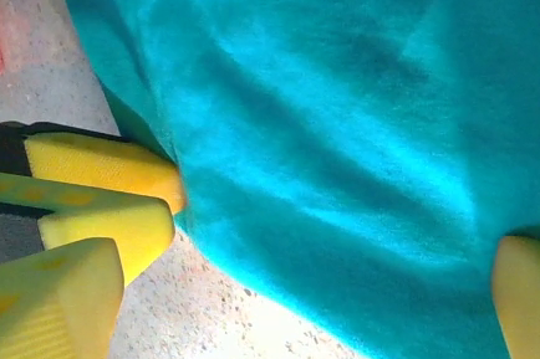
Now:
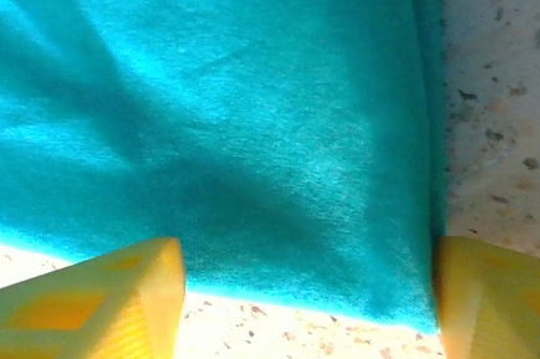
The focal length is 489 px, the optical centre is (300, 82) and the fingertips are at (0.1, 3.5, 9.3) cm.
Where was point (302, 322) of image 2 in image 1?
out of view
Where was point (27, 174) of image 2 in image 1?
[318, 250]
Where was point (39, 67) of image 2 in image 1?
[335, 162]
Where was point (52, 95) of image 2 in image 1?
[347, 188]
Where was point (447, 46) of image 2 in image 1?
out of view
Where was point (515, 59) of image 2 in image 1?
out of view
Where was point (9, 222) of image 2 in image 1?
[291, 289]
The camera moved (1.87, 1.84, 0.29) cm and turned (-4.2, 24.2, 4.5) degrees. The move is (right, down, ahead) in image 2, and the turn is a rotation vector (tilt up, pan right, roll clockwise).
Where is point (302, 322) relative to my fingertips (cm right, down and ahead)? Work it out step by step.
In image 1: out of view, so can't triangulate
Depth: about 11.6 cm
Right of the camera = (x - centre x) * depth / focal length = (302 - 300) * 11.6 / 489 = 0.0 cm
Down from the camera = (y - centre y) * depth / focal length = (322 - 82) * 11.6 / 489 = 5.7 cm
From the fingertips = (right, down, depth) - fingertips = (0.0, 5.7, 11.6) - (0.1, 3.5, 9.3) = (-0.1, 2.2, 2.3) cm
Is that point where the fingertips would close? no
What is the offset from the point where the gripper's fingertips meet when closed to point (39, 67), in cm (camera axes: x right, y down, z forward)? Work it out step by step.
In image 1: (335, 162)
Lens distortion: small
With the camera's turn undone = (335, 162) rotated by (4.2, -24.2, -4.5) degrees = (127, 134)
Disparity in x = 127 - 39 = 88 px
Pixels from centre = 127 - 300 = -173 px
Depth = (focal length * move right - pixels from centre * move ahead) / disparity = (489 * 1.87 - (-173) * 0.29) / 88 = (914.43 - (-50.17)) / 88 = 964.6 / 88 = 11.0 cm
Right of the camera = (x - centre x) * depth / focal length = (39 - 300) * 11.0 / 489 = -5.9 cm
Down from the camera = (y - centre y) * depth / focal length = (67 - 82) * 11.0 / 489 = -0.3 cm
From the fingertips = (right, down, depth) - fingertips = (-5.9, -0.3, 11.0) - (0.1, 3.5, 9.3) = (-6.0, -3.8, 1.7) cm
Is that point where the fingertips would close? no
